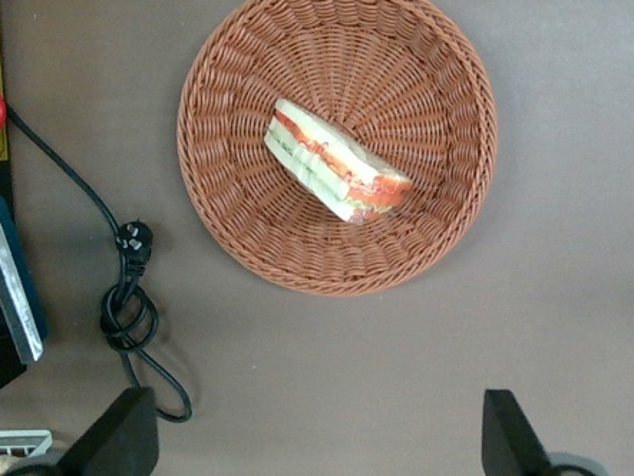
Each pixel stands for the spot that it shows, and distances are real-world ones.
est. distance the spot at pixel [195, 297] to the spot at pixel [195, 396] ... 0.114m
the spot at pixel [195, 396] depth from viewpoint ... 0.632m
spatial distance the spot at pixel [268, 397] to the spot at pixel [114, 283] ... 0.207m
